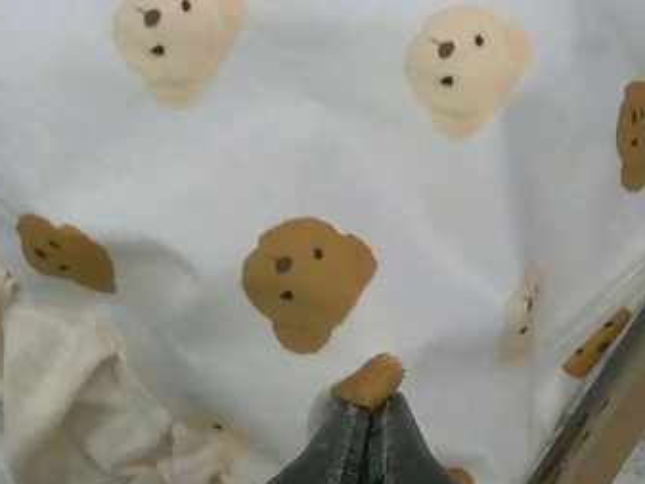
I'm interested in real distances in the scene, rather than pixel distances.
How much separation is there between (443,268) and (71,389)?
0.137m

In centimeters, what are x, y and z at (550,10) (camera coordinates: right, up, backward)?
(7.0, 7.1, -22.9)

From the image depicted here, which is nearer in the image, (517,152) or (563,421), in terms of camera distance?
(517,152)

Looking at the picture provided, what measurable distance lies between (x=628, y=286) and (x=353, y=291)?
116mm

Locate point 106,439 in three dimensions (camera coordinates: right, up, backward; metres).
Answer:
(-0.078, -0.072, -0.276)

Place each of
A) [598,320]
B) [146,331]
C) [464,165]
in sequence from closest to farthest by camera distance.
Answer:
[464,165] → [146,331] → [598,320]

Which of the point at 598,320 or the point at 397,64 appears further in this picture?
the point at 598,320

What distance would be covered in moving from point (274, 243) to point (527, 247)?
7.9cm

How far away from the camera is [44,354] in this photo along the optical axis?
27.4cm

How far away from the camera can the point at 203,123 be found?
22.5 centimetres

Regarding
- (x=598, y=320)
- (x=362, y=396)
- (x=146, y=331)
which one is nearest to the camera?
(x=362, y=396)

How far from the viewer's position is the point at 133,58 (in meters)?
0.228

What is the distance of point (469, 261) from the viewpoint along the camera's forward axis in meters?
0.224

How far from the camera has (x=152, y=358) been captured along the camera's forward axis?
0.245 m

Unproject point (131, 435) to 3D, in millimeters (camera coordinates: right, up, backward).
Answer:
(-67, -69, -269)

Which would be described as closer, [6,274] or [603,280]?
[603,280]

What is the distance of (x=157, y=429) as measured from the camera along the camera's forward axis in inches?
10.20

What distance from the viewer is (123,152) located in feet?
0.737

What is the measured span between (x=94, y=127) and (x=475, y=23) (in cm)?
11.5

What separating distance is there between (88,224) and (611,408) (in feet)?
0.574

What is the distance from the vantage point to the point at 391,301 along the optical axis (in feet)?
0.716

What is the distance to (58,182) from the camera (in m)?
0.229

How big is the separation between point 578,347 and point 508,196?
8.1 centimetres
